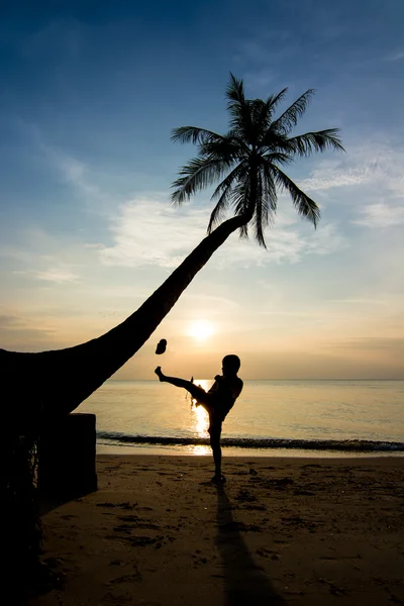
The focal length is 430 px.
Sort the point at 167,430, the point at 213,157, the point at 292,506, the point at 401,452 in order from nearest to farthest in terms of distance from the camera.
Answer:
the point at 292,506 < the point at 213,157 < the point at 401,452 < the point at 167,430

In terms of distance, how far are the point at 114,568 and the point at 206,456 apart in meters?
9.74

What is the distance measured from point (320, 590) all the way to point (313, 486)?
4.67m

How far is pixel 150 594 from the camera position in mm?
3562

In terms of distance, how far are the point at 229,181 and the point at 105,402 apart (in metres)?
36.2

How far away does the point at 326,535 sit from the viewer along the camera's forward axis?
5.10m

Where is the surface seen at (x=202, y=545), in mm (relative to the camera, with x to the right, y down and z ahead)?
(5, 2638, 4676)

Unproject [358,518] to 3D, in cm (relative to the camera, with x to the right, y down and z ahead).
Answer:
(212, 293, 584)

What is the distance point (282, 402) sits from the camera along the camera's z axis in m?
44.6

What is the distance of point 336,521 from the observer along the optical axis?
5.70 m

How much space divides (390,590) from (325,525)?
1870mm

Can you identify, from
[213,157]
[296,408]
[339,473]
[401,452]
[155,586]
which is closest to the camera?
[155,586]

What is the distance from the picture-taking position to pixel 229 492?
7402 mm

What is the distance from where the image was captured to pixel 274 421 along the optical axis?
2639 cm

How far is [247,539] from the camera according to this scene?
16.0 feet

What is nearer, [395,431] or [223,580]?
[223,580]

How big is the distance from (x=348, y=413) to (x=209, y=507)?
28.6 meters

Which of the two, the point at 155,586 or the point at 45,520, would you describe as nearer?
the point at 155,586

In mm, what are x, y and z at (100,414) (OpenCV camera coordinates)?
(-7312, 8040, 31016)

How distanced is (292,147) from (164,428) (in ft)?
50.7

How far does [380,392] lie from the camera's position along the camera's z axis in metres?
69.4

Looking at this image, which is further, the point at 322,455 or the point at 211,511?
the point at 322,455

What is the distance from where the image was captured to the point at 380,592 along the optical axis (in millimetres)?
3645
